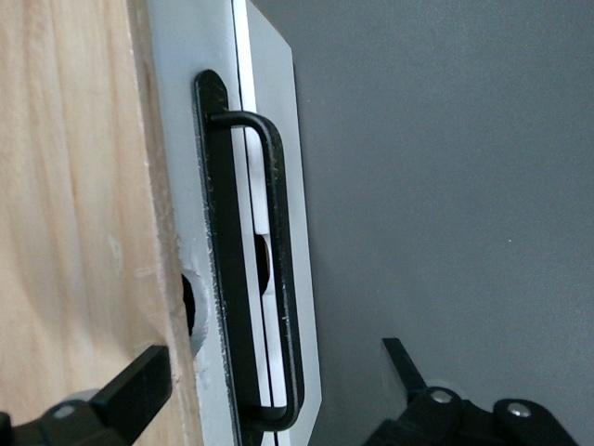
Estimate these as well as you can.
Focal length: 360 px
For this image, determine the depth of the spot at 49,338. A rough figure will do. about 15 cm
I want to know how far the spot at 427,400 is from the camera. A rough figure will do. about 10 cm
Would you say the spot at 75,305 lies more than 30 cm from where the camera is? no
From where this photo was taken, how far away is the spot at 58,352? A rough figure will do. about 15 cm
Estimate how far from the lens the spot at 575,358 is. A rough figure will do. about 30 cm
